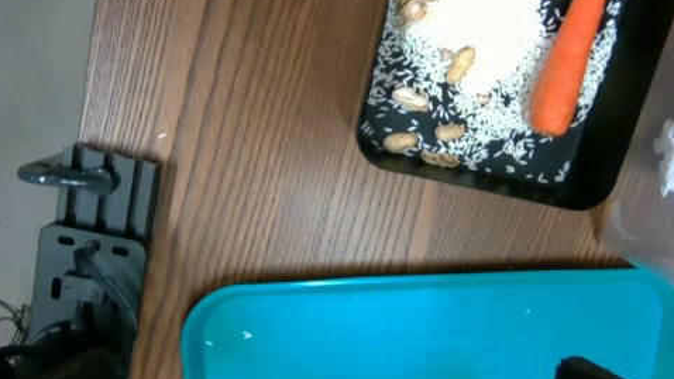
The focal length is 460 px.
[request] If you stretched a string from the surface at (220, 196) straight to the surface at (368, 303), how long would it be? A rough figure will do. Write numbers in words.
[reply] one hundred forty-one millimetres
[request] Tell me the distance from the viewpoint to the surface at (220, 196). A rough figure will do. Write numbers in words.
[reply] three hundred thirty-four millimetres
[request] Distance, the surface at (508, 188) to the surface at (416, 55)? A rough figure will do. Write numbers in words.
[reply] one hundred twenty-one millimetres
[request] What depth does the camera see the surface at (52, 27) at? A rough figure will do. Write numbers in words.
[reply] one thousand thirty-eight millimetres
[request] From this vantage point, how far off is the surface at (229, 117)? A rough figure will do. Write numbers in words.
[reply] three hundred twenty-four millimetres
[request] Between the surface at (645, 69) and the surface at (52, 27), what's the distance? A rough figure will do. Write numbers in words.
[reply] one thousand one hundred forty-eight millimetres
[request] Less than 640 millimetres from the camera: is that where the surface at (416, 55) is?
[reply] yes
